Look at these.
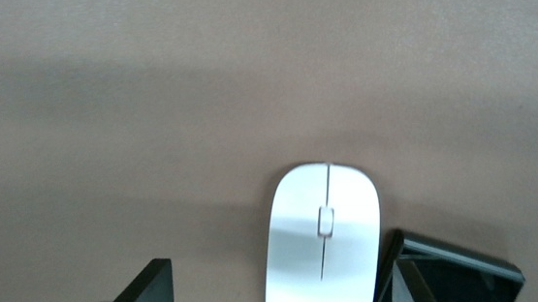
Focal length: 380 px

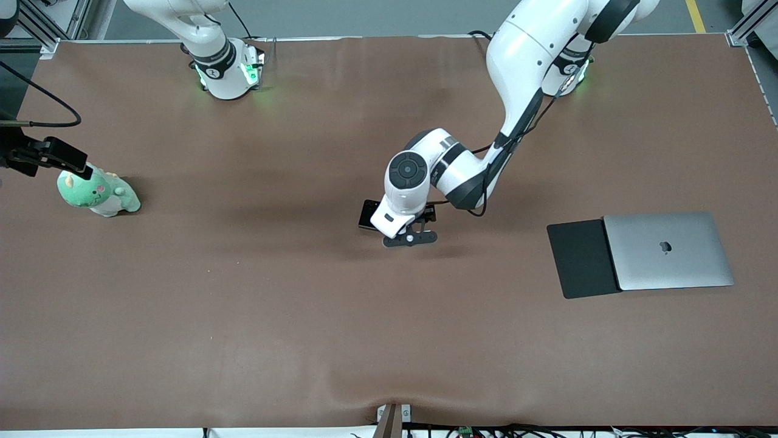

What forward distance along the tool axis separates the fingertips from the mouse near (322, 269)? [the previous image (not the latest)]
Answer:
0.025 m
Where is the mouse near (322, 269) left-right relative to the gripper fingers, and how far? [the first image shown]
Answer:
Right: 0.018 m
